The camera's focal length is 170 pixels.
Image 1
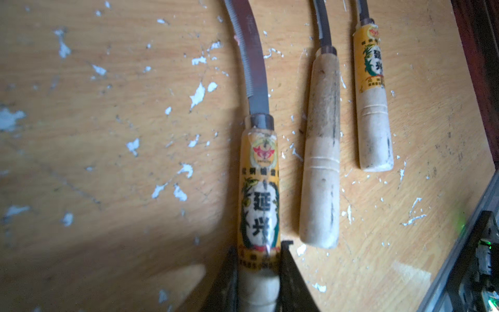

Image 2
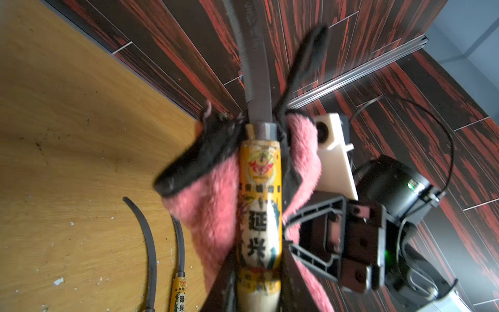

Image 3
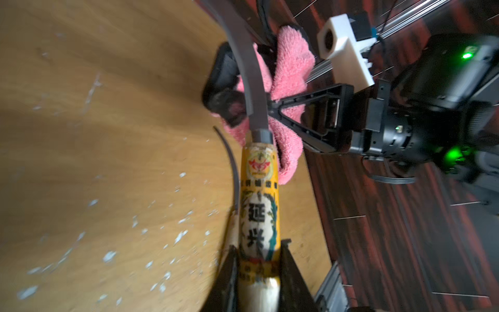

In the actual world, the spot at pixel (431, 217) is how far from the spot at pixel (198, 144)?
about 69 cm
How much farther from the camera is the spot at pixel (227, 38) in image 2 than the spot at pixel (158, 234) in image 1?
36 cm
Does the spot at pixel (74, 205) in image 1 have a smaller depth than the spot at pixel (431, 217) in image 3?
yes
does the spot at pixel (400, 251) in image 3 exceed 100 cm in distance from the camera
no
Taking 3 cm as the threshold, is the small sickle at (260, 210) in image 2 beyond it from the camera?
yes
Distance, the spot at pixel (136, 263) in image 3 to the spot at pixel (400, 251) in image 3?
about 72 cm
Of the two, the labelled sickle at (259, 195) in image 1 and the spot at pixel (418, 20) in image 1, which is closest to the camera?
the labelled sickle at (259, 195) in image 1
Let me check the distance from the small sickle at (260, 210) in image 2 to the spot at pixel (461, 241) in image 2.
about 82 cm
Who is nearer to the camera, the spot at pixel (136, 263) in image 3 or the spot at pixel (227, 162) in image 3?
the spot at pixel (136, 263) in image 3
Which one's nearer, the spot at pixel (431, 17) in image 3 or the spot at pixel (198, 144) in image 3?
the spot at pixel (198, 144) in image 3
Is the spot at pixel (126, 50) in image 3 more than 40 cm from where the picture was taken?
no
